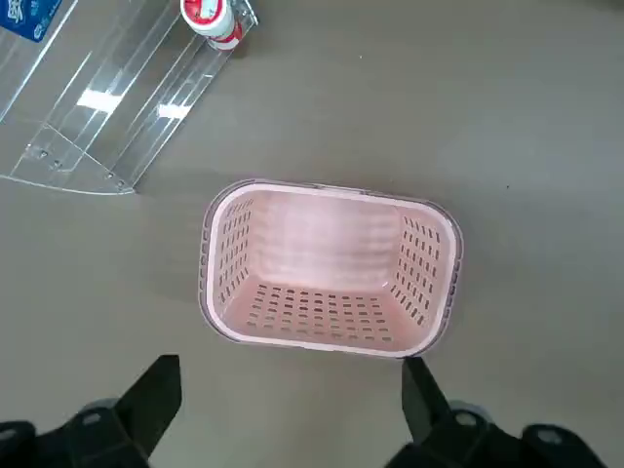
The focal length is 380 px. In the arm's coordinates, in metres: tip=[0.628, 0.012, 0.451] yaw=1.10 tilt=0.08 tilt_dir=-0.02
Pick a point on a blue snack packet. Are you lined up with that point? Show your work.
Blue snack packet: at (26, 19)
Going straight down, the gripper lands at: (303, 216)
Offset right in the picture ≈ -0.240 m
Offset up in the picture ≈ 0.208 m
Picture right, in the arm's axes = (cos(yaw), sin(yaw)) = (cos(1.10), sin(1.10)) = (0.454, 0.891)
Picture up, in the arm's axes = (-sin(yaw), cos(yaw)) = (-0.891, 0.454)
Move = offset right × picture right + offset up × picture up = -0.240 × (0.454, 0.891) + 0.208 × (-0.891, 0.454) = (-0.294, -0.119) m
Target = tip + move = (0.628, 0.012) + (-0.294, -0.119) = (0.334, -0.107) m
Length of the move = √((-0.294)² + (-0.119)²) = 0.317 m
Lined up (within 0.02 m)? 0.317 ≥ 0.02, so no
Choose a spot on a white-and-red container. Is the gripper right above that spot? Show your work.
White-and-red container: at (211, 19)
Going straight down, the gripper lands at: (303, 216)
Offset right in the picture ≈ -0.103 m
Offset up in the picture ≈ 0.244 m
Picture right, in the arm's axes = (cos(yaw), sin(yaw)) = (cos(1.10), sin(1.10)) = (0.454, 0.891)
Picture up, in the arm's axes = (-sin(yaw), cos(yaw)) = (-0.891, 0.454)
Move = offset right × picture right + offset up × picture up = -0.103 × (0.454, 0.891) + 0.244 × (-0.891, 0.454) = (-0.264, 0.019) m
Target = tip + move = (0.628, 0.012) + (-0.264, 0.019) = (0.364, 0.031) m
Length of the move = √((-0.264)² + 0.019²) = 0.265 m
Lined up (within 0.02 m)? 0.265 ≥ 0.02, so no
